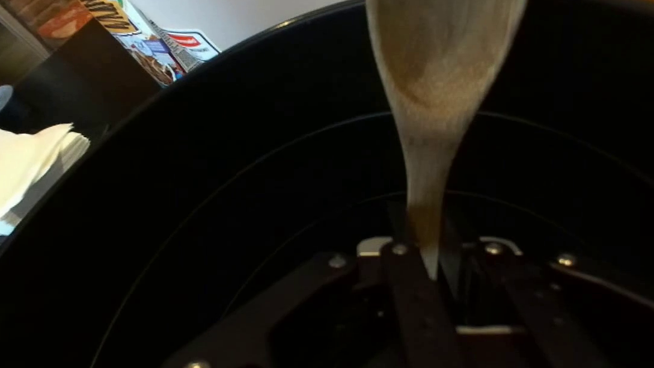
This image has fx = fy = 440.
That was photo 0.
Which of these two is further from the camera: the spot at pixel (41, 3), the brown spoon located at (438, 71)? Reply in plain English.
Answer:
When the spot at pixel (41, 3) and the brown spoon located at (438, 71) are compared by camera distance, the farther is the spot at pixel (41, 3).
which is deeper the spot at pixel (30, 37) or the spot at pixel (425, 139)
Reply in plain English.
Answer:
Given the spot at pixel (30, 37) and the spot at pixel (425, 139), the farther one from the lens is the spot at pixel (30, 37).
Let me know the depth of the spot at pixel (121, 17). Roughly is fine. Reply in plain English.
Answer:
The z-distance from the camera to the spot at pixel (121, 17) is 2 feet.
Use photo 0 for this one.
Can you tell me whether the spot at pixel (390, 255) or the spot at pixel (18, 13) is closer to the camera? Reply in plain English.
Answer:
Measured from the camera, the closer of the spot at pixel (390, 255) and the spot at pixel (18, 13) is the spot at pixel (390, 255).
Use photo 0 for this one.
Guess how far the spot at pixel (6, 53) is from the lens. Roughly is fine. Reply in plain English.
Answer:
Seen from the camera, the spot at pixel (6, 53) lies at a depth of 12 feet.
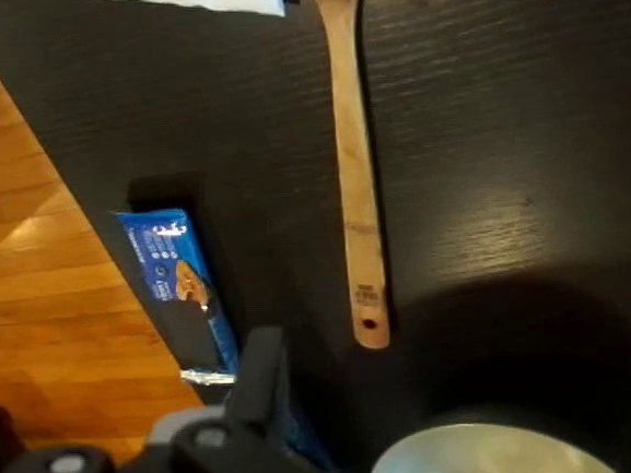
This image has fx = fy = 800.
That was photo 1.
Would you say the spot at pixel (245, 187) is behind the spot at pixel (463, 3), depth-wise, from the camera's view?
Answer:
Yes.
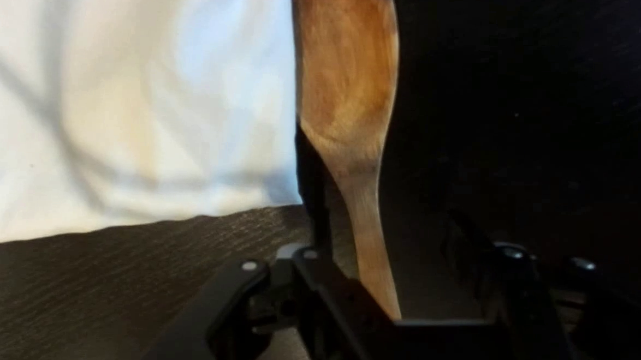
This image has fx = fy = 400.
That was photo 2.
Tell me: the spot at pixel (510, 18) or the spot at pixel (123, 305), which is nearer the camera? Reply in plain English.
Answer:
In the comparison between the spot at pixel (510, 18) and the spot at pixel (123, 305), the closer to the camera is the spot at pixel (510, 18).
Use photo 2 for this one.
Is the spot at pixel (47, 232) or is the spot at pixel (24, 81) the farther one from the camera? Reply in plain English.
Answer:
Measured from the camera, the farther of the spot at pixel (47, 232) and the spot at pixel (24, 81) is the spot at pixel (47, 232).
